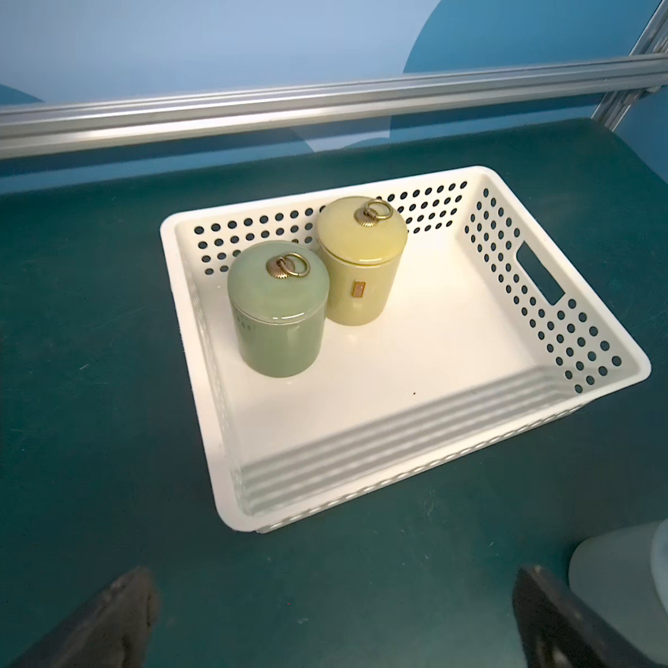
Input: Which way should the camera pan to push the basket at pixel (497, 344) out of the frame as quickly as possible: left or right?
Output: Left.
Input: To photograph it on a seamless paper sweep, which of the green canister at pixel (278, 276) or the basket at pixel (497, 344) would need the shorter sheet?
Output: The green canister.
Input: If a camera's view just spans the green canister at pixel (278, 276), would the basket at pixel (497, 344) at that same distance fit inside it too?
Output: No.
